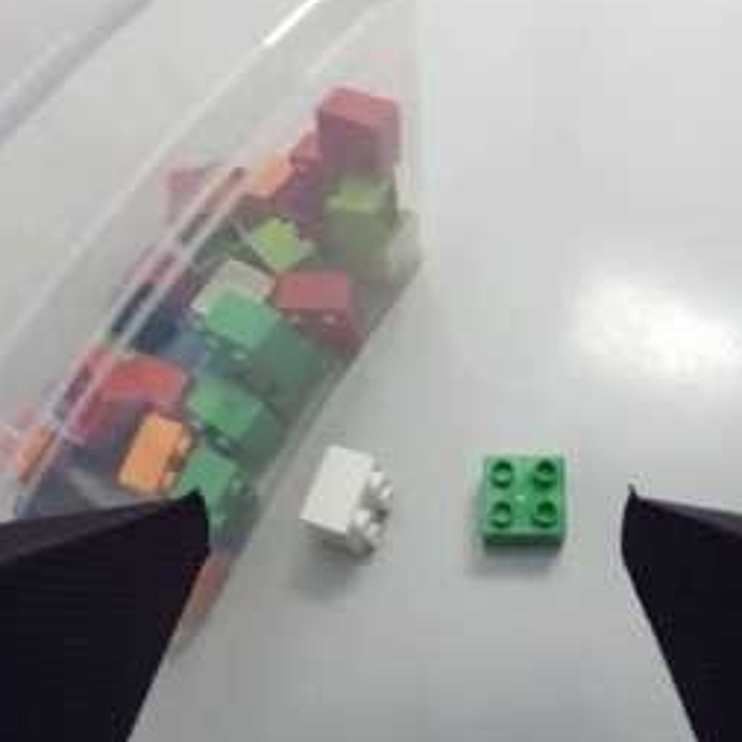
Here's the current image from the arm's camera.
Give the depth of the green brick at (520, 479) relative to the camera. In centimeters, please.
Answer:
24 centimeters.
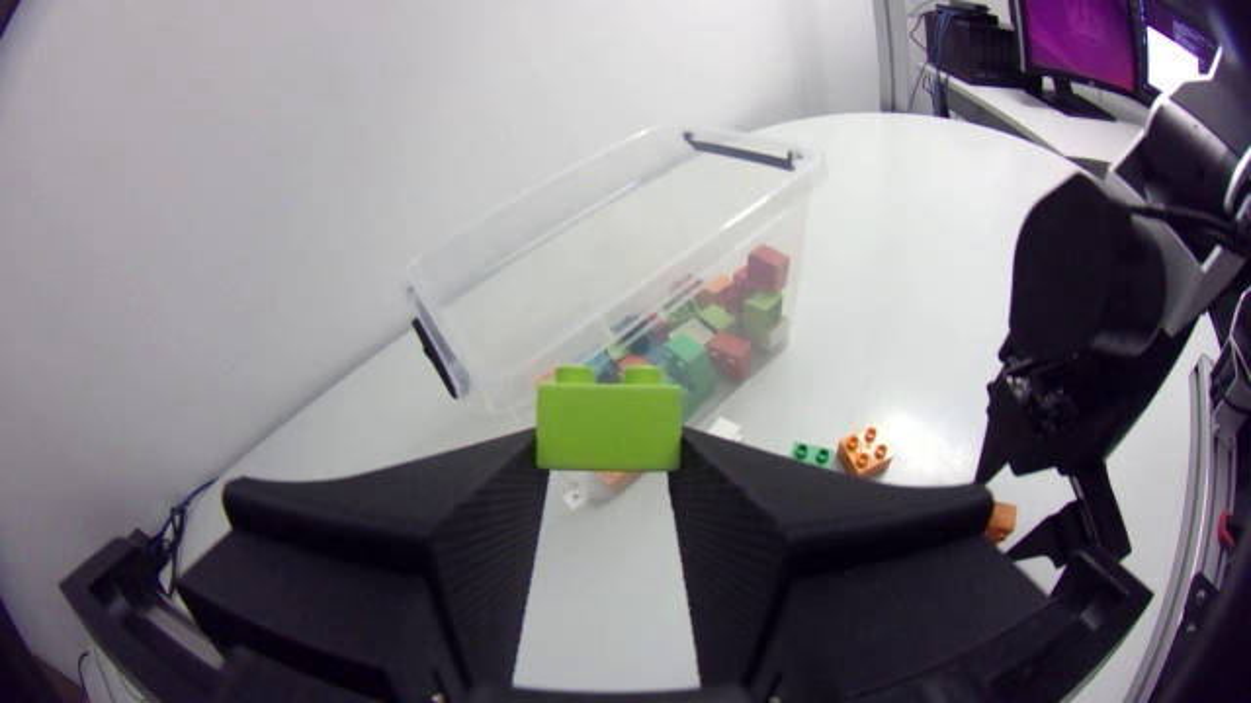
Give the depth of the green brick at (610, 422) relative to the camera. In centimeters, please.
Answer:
10 centimeters.
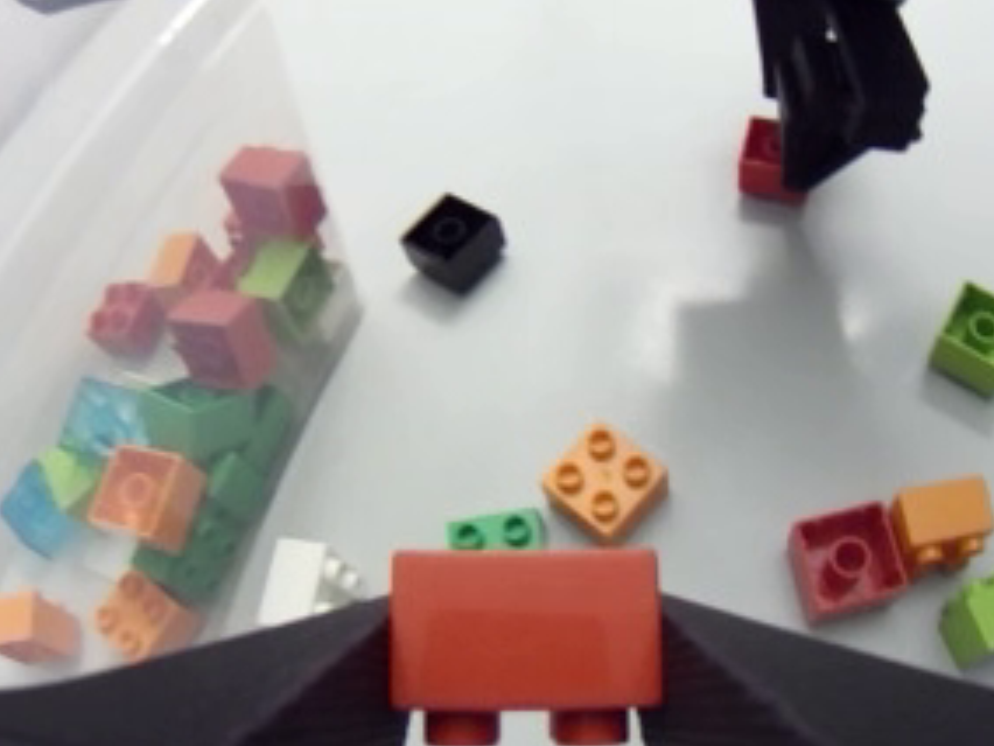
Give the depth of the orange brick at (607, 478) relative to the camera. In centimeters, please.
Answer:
27 centimeters.
